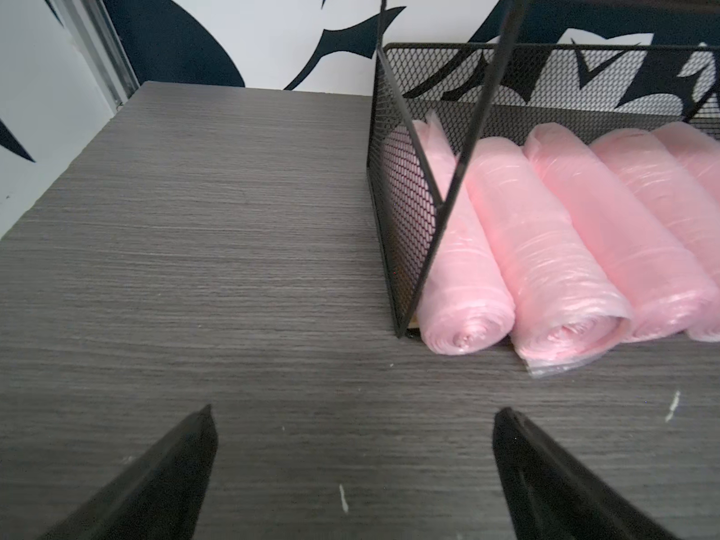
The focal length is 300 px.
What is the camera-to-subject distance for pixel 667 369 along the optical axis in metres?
0.19

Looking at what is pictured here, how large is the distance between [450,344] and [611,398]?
0.338 feet

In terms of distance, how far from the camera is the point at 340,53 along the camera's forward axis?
356mm

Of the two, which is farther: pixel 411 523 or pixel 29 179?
pixel 29 179

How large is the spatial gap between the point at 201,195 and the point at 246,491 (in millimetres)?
203

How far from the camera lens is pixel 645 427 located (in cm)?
16.6

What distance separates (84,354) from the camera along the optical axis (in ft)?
0.53

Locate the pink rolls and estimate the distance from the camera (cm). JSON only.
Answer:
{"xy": [563, 242], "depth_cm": 15.5}

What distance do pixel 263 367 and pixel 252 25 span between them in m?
0.36

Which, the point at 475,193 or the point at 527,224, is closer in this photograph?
the point at 527,224

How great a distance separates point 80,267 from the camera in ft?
0.64

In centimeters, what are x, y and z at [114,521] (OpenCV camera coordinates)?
(-4.4, 4.2, 5.3)

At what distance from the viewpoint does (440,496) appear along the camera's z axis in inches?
5.54

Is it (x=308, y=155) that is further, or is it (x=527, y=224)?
(x=308, y=155)

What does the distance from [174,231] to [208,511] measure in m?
0.17

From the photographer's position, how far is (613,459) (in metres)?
0.16

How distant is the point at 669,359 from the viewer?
191mm

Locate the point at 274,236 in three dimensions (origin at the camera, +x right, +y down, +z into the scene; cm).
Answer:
(-6.4, -2.4, 22.3)

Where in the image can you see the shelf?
(399, 163)
